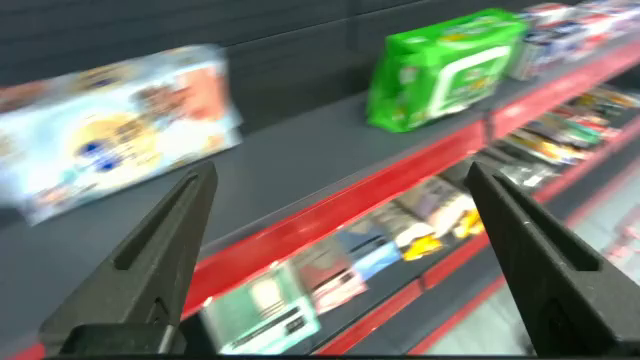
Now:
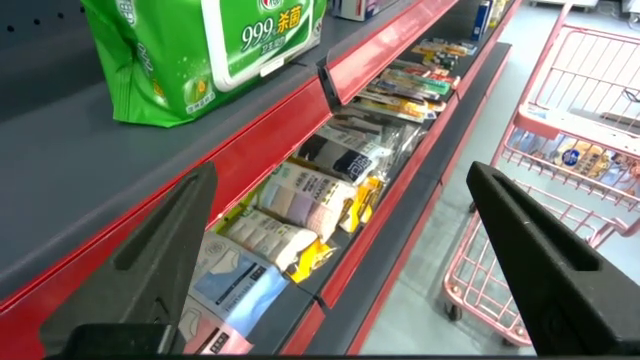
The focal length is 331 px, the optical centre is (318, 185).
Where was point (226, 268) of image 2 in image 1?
[360, 231]
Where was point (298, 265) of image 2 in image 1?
[411, 247]
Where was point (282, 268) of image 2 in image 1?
[399, 245]
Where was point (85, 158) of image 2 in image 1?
[352, 139]
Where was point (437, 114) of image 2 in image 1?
[578, 161]
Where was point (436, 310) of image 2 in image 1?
[518, 342]
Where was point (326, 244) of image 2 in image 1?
[437, 240]
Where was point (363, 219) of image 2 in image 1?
[474, 231]
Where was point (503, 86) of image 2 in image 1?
out of view
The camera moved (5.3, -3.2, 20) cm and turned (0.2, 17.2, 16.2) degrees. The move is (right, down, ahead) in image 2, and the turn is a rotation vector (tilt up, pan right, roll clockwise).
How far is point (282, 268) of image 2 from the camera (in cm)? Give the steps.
Match in image 1: (399, 245)
Lens distortion: small
Without the rotation = (399, 245) rotated by (-0.2, -17.2, -16.2) degrees = (313, 234)
Shift in y = 234 - 268 = -34 px
Pixels from centre = 234 - 185 = 49 px
Depth = (focal length * move down - pixels from centre * move ahead) / shift = (331 * (-3.2) - 49 * 20) / (-34) = (-1059.2 - 980) / (-34) = -2039.2 / (-34) = 60.0 cm
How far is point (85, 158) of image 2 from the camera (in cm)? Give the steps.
Match in image 1: (352, 139)
Lens distortion: small
Without the rotation = (352, 139) rotated by (-0.2, -17.2, -16.2) degrees = (239, 146)
Shift in x = 239 - 85 = 154 px
Pixels from centre = 239 - 318 = -79 px
Depth = (focal length * move right - pixels from centre * move ahead) / shift = (331 * 5.3 - (-79) * 20) / 154 = (1754.3 - (-1580)) / 154 = 3334.3 / 154 = 21.7 cm
